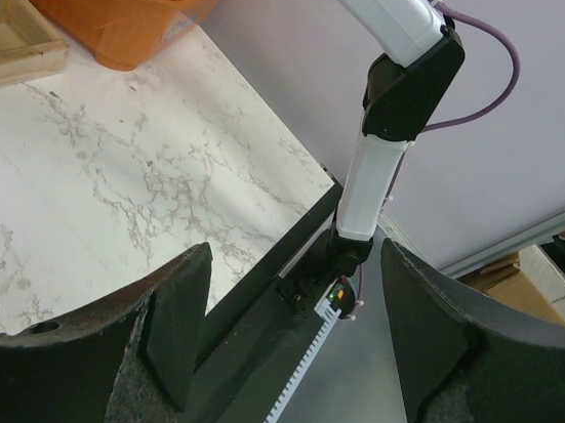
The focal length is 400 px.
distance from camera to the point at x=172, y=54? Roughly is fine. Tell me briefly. I'd say 78 centimetres.
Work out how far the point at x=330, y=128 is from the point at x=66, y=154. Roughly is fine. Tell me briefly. About 54 centimetres.
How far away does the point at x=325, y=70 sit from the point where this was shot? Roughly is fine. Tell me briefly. I'd estimate 84 centimetres.
